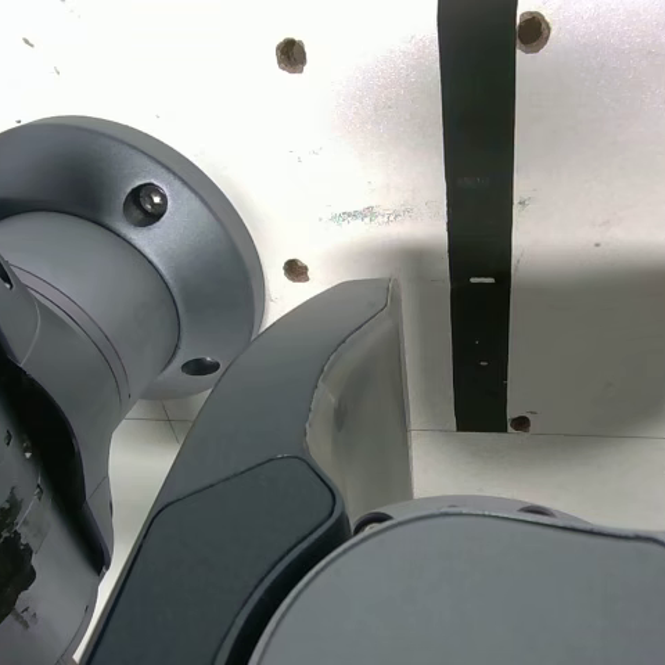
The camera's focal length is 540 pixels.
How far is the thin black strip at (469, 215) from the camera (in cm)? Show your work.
True size ~ 2.0 cm
Opposite edges: (446, 215), (511, 216)
Size in the image = sqrt((511 - 446)**2 + (216 - 215)**2) = 65 px
Depth = focal length * true size / size in the image = 540 * 2.0 / 65 = 16.6 cm
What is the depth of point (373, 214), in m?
0.17
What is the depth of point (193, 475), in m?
0.07
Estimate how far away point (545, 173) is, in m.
0.16
